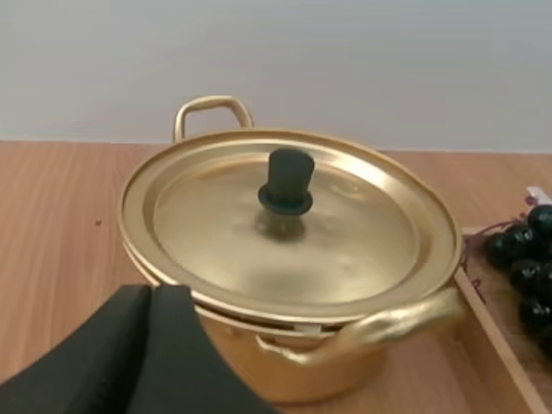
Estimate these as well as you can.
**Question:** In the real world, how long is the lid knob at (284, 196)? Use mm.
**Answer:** I'd put the lid knob at (284, 196) at 35 mm.

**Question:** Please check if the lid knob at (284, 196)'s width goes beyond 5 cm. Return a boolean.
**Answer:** false

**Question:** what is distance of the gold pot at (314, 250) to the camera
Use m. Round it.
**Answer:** Roughly 0.29 m.

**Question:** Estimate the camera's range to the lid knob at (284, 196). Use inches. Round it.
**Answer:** The lid knob at (284, 196) sits about 12 in away.

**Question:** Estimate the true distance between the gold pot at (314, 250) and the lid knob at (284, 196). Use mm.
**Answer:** Estimated: 31 mm.

